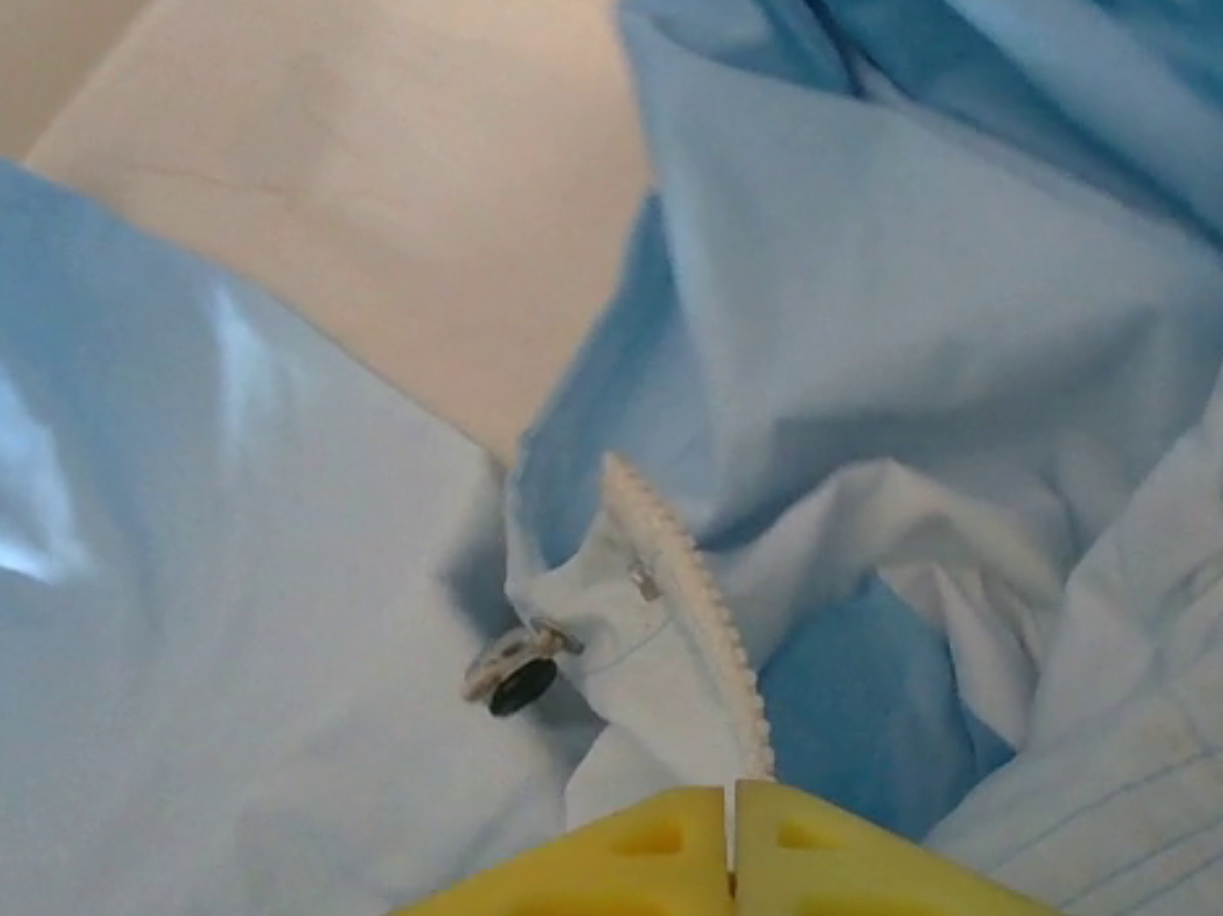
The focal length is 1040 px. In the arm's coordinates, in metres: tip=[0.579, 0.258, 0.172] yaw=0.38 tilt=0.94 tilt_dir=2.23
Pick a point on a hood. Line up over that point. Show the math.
Hood: at (935, 77)
Going straight down, the gripper lands at: (979, 894)
Error right in the picture ≈ 0.014 m, after correcting for the viewing angle (in raw pixels, the point is left of the landing spot)
Error up in the picture ≈ 0.181 m
Picture right, in the arm's axes = (cos(yaw), sin(yaw)) = (cos(0.38), sin(0.38)) = (0.929, 0.371)
Picture up, in the arm's axes = (-sin(yaw), cos(yaw)) = (-0.371, 0.929)
Move = error right · picture right + error up · picture up = 0.014 · (0.929, 0.371) + 0.181 · (-0.371, 0.929) = (-0.054, 0.173) m
Goal = tip + move = (0.579, 0.258) + (-0.054, 0.173) = (0.525, 0.431) m
Distance to move = √((-0.054)² + 0.173²) = 0.181 m
Lined up before the move (within 0.02 m)? 0.181 ≥ 0.02, so no
